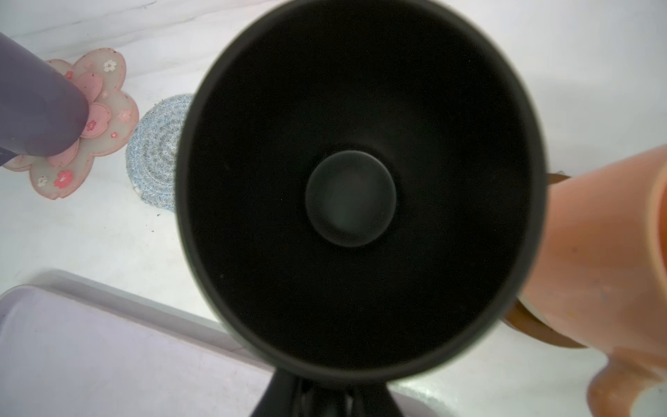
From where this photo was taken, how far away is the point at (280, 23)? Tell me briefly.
The point at (280, 23) sits about 6 centimeters away.

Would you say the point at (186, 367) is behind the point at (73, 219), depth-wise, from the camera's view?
No.

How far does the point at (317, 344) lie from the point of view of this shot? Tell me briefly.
It's 6 centimeters away.

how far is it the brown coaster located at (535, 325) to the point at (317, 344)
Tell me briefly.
My estimate is 17 centimeters.

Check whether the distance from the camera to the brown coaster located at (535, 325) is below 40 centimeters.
Yes.

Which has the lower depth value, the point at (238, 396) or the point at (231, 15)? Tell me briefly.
The point at (238, 396) is nearer.

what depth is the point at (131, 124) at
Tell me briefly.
I'd say 23 centimeters.

